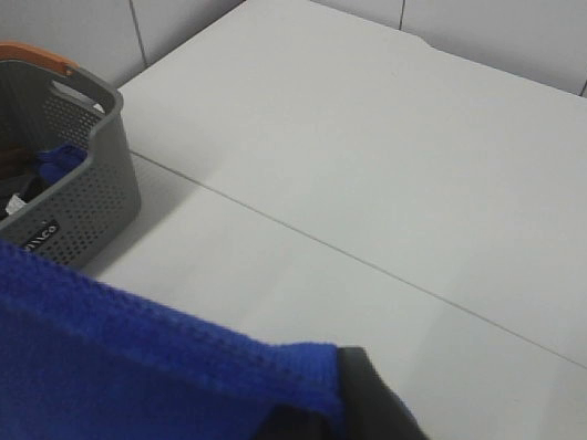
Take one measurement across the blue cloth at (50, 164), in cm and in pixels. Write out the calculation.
Real size ≈ 6.6 cm
Opposite edges: (38, 174), (75, 146)
Size in pixels = √((75 − 38)² + (174 − 146)²) = 46 px
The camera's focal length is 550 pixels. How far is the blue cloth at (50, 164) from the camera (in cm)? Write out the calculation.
Depth = focal length × real size / size in pixels = 550 × 6.6 / 46 = 78.9 cm
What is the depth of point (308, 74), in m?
1.05
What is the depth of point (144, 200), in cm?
83.8
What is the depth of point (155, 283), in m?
0.74
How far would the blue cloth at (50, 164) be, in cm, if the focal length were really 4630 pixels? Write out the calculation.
Depth = focal length × real size / size in pixels = 4630 × 6.6 / 46 = 664.3 cm
